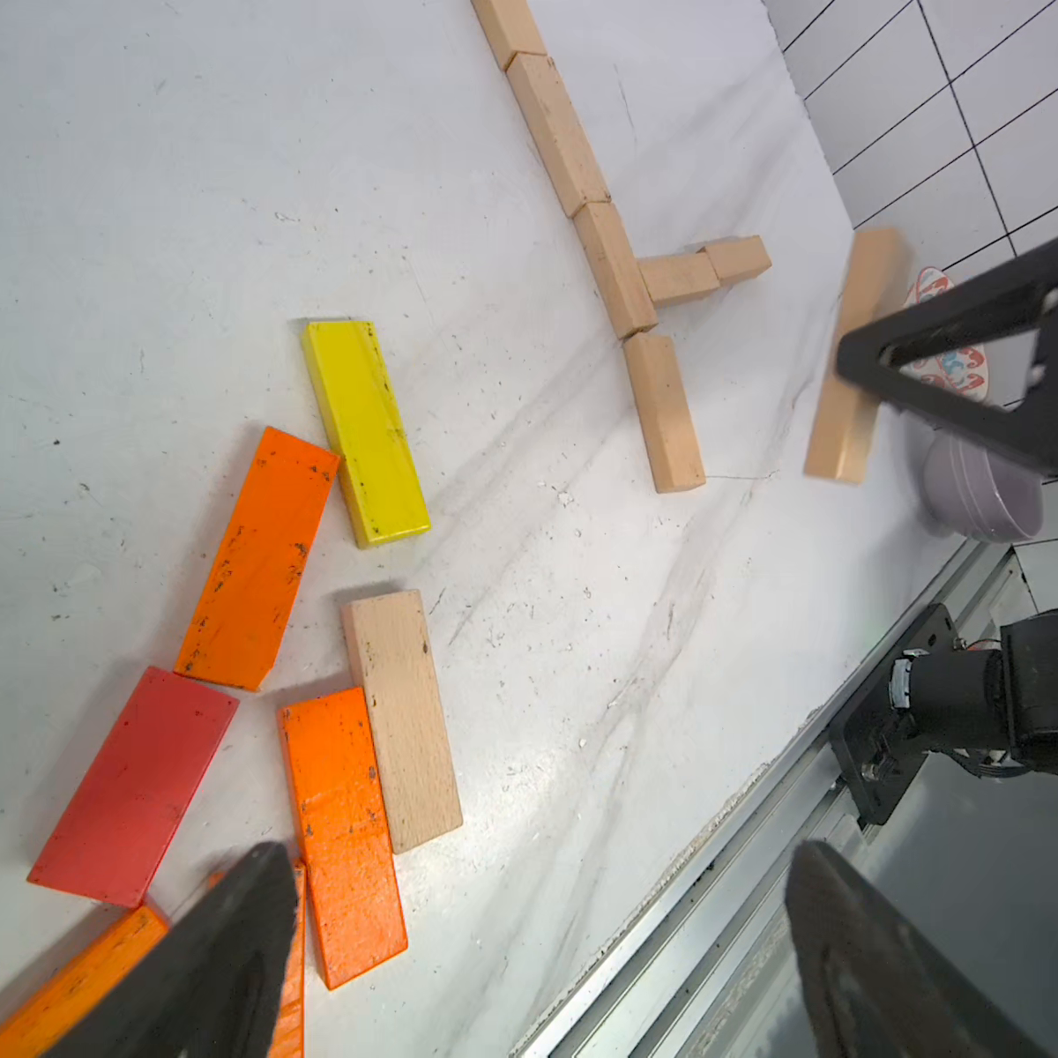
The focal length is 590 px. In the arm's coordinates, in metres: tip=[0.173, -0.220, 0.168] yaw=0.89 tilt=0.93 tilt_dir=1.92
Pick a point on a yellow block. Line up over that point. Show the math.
Yellow block: at (342, 346)
Where the gripper would land: (302, 790)
Gap right in the picture ≈ 0.000 m
Gap up in the picture ≈ 0.161 m
Picture right, in the arm's axes = (cos(yaw), sin(yaw)) = (cos(0.89), sin(0.89)) = (0.629, 0.777)
Picture up, in the arm's axes = (-sin(yaw), cos(yaw)) = (-0.777, 0.629)
Move = gap right × picture right + gap up × picture up = 0.000 × (0.629, 0.777) + 0.161 × (-0.777, 0.629) = (-0.125, 0.101) m
Goal = tip + move = (0.173, -0.220) + (-0.125, 0.101) = (0.048, -0.119) m
Length of the move = √((-0.125)² + 0.101²) = 0.161 m
Lined up before moving (within 0.02 m)? 0.161 ≥ 0.02, so no
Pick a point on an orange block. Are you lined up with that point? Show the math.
Orange block: at (342, 835)
Where the gripper would land: (302, 790)
Gap right in the picture ≈ 0.016 m
Gap up in the picture ≈ -0.014 m
Picture right, in the arm's axes = (cos(yaw), sin(yaw)) = (cos(0.89), sin(0.89)) = (0.629, 0.777)
Picture up, in the arm's axes = (-sin(yaw), cos(yaw)) = (-0.777, 0.629)
Move = gap right × picture right + gap up × picture up = 0.016 × (0.629, 0.777) + (-0.014) × (-0.777, 0.629) = (0.021, 0.004) m
Goal = tip + move = (0.173, -0.220) + (0.021, 0.004) = (0.194, -0.216) m
Length of the move = √(0.021² + 0.004²) = 0.021 m
Lined up (within 0.02 m)? 0.021 ≥ 0.02, so no
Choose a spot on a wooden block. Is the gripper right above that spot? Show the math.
Wooden block: at (236, 629)
Where the gripper would land: (302, 790)
Gap right in the picture ≈ -0.026 m
Gap up in the picture ≈ 0.050 m
Picture right, in the arm's axes = (cos(yaw), sin(yaw)) = (cos(0.89), sin(0.89)) = (0.629, 0.777)
Picture up, in the arm's axes = (-sin(yaw), cos(yaw)) = (-0.777, 0.629)
Move = gap right × picture right + gap up × picture up = -0.026 × (0.629, 0.777) + 0.050 × (-0.777, 0.629) = (-0.055, 0.011) m
Goal = tip + move = (0.173, -0.220) + (-0.055, 0.011) = (0.118, -0.209) m
Length of the move = √((-0.055)² + 0.011²) = 0.056 m
Lined up (within 0.02 m)? 0.056 ≥ 0.02, so no
